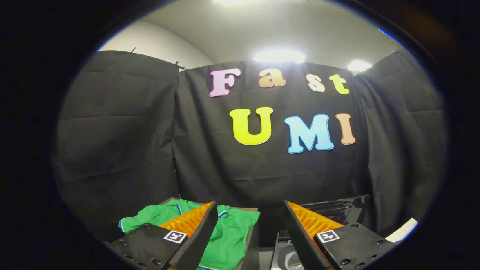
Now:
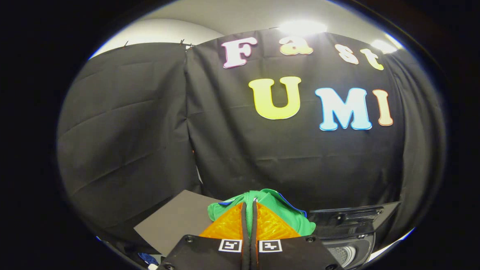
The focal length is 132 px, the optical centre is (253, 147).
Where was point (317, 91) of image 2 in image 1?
[286, 120]
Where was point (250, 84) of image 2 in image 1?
[231, 113]
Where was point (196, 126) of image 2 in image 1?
[180, 147]
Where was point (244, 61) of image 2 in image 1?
[227, 91]
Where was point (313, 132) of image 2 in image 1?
[282, 155]
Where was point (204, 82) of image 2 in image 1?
[191, 108]
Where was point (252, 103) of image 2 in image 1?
[231, 130]
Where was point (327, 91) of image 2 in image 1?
[295, 119]
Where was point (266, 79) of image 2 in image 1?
[244, 110]
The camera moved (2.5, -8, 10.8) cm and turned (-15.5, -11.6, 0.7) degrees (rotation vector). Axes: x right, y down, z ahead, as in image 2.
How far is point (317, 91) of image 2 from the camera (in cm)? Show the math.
Match in image 1: (286, 120)
Lens distortion: too large to triangulate
Estimated depth ≈ 64.9 cm
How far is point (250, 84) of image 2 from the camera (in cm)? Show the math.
Match in image 1: (231, 113)
Lens distortion: too large to triangulate
Estimated depth ≈ 71.8 cm
